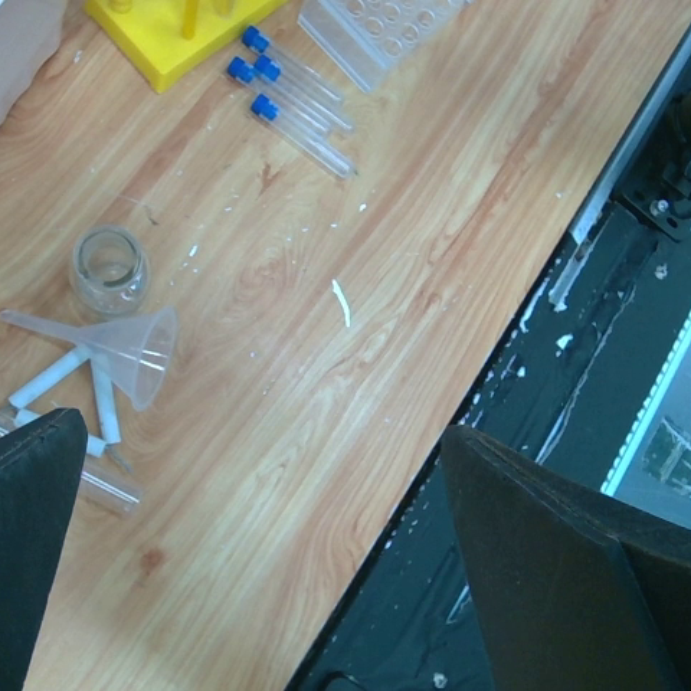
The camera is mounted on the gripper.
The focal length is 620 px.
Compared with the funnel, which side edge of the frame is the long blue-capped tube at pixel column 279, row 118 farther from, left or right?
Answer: left
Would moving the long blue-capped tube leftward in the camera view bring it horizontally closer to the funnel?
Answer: yes
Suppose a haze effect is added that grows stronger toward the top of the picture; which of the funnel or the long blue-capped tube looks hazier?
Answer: the long blue-capped tube
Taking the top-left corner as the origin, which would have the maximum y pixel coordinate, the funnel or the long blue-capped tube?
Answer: the funnel
